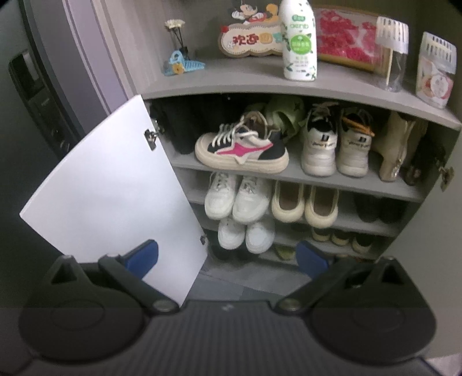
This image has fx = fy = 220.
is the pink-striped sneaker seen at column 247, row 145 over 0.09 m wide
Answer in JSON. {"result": true}
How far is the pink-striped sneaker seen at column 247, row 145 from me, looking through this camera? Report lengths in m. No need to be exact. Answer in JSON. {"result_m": 0.48}
